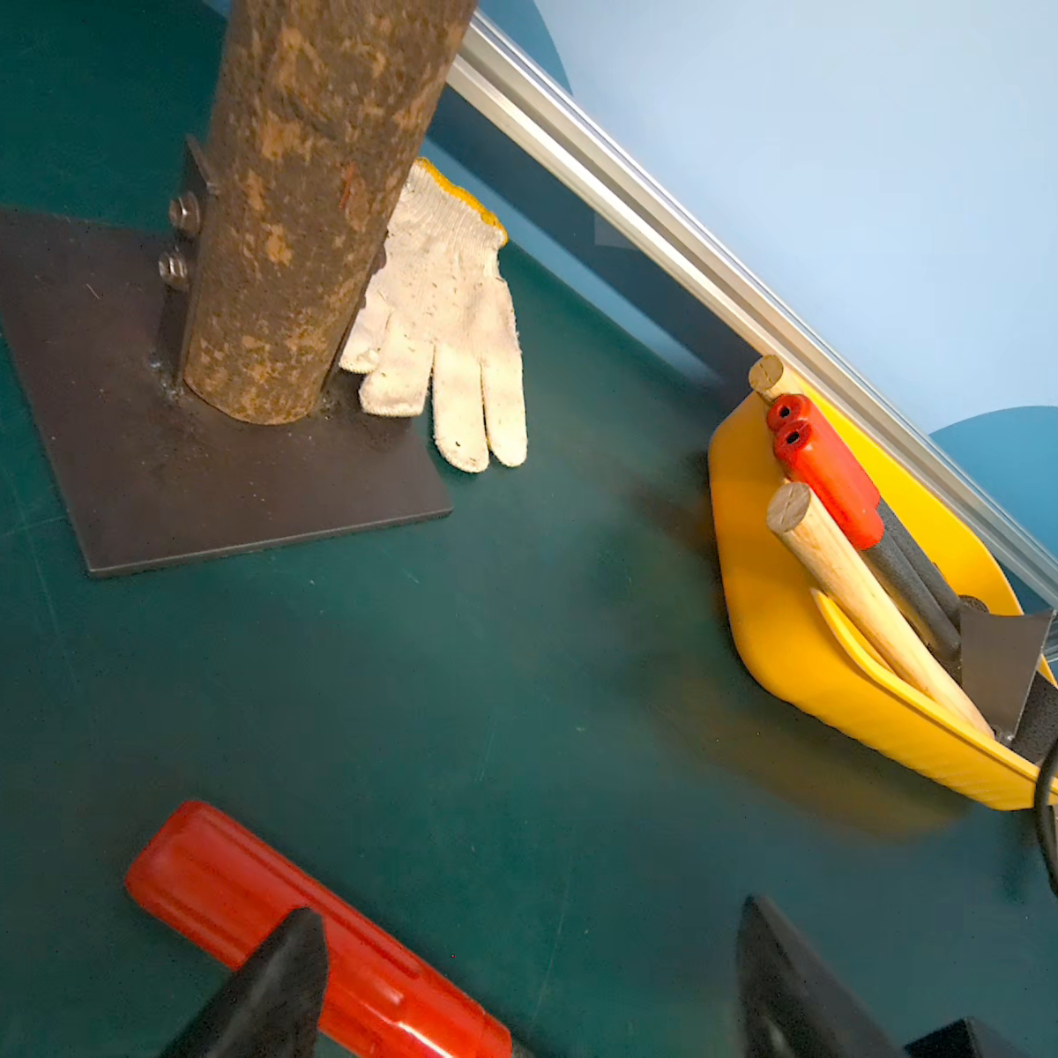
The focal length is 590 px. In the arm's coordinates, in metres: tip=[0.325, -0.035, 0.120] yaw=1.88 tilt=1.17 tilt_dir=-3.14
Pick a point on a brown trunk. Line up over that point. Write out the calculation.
Brown trunk: pixel (331, 75)
Where the gripper would land: (316, 955)
Offset right in the image ≈ -0.069 m, after correcting for the viewing angle (in raw pixels, the point is right of the landing spot)
Offset up in the image ≈ 0.159 m
Image right, in the arm's axes = (cos(yaw), sin(yaw)) = (cos(1.88), sin(1.88)) = (-0.304, 0.953)
Image up, in the arm's axes = (-sin(yaw), cos(yaw)) = (-0.953, -0.304)
Move = offset right × image right + offset up × image up = -0.069 × (-0.304, 0.953) + 0.159 × (-0.953, -0.304) = (-0.131, -0.114) m
Goal = tip + move = (0.325, -0.035) + (-0.131, -0.114) = (0.194, -0.149) m
Length of the move = √((-0.131)² + (-0.114)²) = 0.174 m
Lined up already (within 0.02 m)? 0.174 ≥ 0.02, so no
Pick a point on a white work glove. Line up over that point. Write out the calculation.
White work glove: pixel (437, 321)
Where the gripper would land: (316, 955)
Offset right in the image ≈ 0.008 m
Offset up in the image ≈ 0.275 m
Image right, in the arm's axes = (cos(yaw), sin(yaw)) = (cos(1.88), sin(1.88)) = (-0.304, 0.953)
Image up, in the arm's axes = (-sin(yaw), cos(yaw)) = (-0.953, -0.304)
Move = offset right × image right + offset up × image up = 0.008 × (-0.304, 0.953) + 0.275 × (-0.953, -0.304) = (-0.265, -0.076) m
Goal = tip + move = (0.325, -0.035) + (-0.265, -0.076) = (0.060, -0.111) m
Length of the move = √((-0.265)² + (-0.076)²) = 0.276 m
Lined up already (within 0.02 m)? 0.276 ≥ 0.02, so no
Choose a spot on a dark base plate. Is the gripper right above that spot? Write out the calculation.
Dark base plate: pixel (179, 482)
Where the gripper would land: (316, 955)
Offset right in the image ≈ -0.074 m
Offset up in the image ≈ 0.127 m
Image right, in the arm's axes = (cos(yaw), sin(yaw)) = (cos(1.88), sin(1.88)) = (-0.304, 0.953)
Image up, in the arm's axes = (-sin(yaw), cos(yaw)) = (-0.953, -0.304)
Move = offset right × image right + offset up × image up = -0.074 × (-0.304, 0.953) + 0.127 × (-0.953, -0.304) = (-0.099, -0.109) m
Goal = tip + move = (0.325, -0.035) + (-0.099, -0.109) = (0.226, -0.144) m
Length of the move = √((-0.099)² + (-0.109)²) = 0.147 m
Lined up (within 0.02 m)? 0.147 ≥ 0.02, so no
